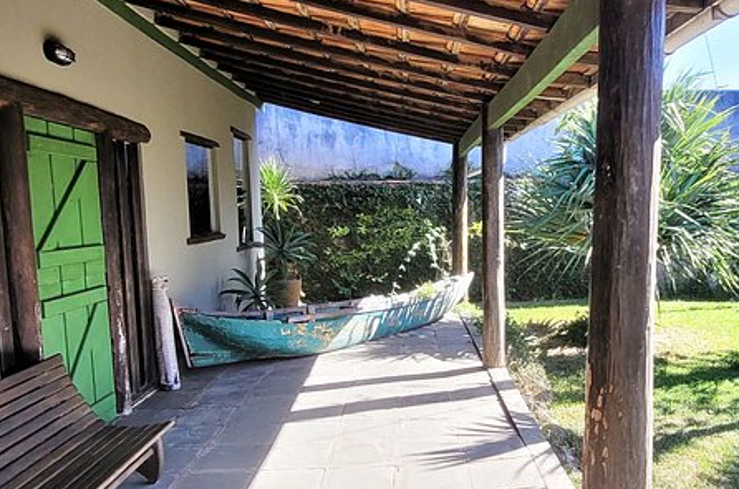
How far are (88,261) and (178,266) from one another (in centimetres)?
148

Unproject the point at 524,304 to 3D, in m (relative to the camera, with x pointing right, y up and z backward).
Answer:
(2.53, -1.02, -9.84)

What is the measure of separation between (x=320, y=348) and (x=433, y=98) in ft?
8.51

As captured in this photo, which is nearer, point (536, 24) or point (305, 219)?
point (536, 24)

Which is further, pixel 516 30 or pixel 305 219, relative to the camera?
pixel 305 219

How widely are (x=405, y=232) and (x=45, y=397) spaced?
6619 millimetres

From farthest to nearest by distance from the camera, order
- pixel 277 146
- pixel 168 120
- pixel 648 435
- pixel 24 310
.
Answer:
pixel 277 146
pixel 168 120
pixel 24 310
pixel 648 435

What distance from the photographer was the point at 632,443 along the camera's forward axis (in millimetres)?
1917

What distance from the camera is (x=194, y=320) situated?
187 inches

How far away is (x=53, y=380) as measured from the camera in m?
2.74

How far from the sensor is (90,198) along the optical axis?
357cm

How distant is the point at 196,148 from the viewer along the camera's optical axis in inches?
231

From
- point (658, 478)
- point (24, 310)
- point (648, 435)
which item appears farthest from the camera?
point (658, 478)

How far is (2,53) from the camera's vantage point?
2647 mm

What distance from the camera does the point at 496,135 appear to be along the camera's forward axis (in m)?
5.02

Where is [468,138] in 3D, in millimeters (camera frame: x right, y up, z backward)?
(1064, 1175, -6577)

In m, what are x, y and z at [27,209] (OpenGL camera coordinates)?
(-1.78, 0.18, -2.80)

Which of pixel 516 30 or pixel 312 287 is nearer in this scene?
pixel 516 30

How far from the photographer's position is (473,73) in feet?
14.1

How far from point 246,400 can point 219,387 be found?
1.39 feet

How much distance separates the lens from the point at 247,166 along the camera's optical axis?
304 inches

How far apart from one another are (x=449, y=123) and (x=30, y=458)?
5.62 metres

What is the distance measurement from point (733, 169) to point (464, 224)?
302 cm
